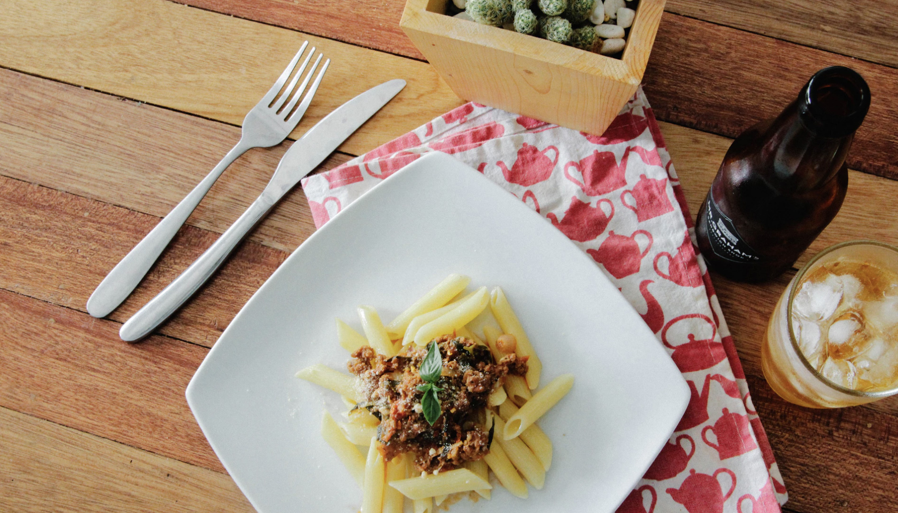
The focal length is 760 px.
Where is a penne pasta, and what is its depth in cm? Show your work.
Pixel: (440, 483)
Endpoints: (389, 485), (487, 480)
Apparent span = sqrt((487 - 389)^2 + (485 - 480)^2) = 98 px
Physical span ≈ 4.8 cm
Depth = focal length * physical span / apparent span = 760 * 4.8 / 98 = 37.2 cm
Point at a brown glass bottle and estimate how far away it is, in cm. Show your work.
Pixel: (783, 179)
Endpoints: (720, 271), (855, 72)
Apparent span = sqrt((855 - 720)^2 + (271 - 72)^2) = 240 px
Physical span ≈ 11.3 cm
Depth = focal length * physical span / apparent span = 760 * 11.3 / 240 = 35.8 cm
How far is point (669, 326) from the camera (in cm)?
41.7
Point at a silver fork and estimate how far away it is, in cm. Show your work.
Pixel: (254, 136)
Endpoints: (90, 314), (327, 60)
Apparent span = sqrt((327 - 90)^2 + (314 - 60)^2) = 347 px
Physical span ≈ 20.4 cm
Depth = focal length * physical span / apparent span = 760 * 20.4 / 347 = 44.7 cm
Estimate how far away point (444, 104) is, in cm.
46.2
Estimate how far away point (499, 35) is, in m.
0.363
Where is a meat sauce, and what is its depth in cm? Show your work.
Pixel: (453, 396)
Endpoints: (359, 405), (526, 371)
Apparent span = sqrt((526 - 359)^2 + (405 - 371)^2) = 170 px
Physical span ≈ 8.5 cm
Depth = focal length * physical span / apparent span = 760 * 8.5 / 170 = 38.0 cm
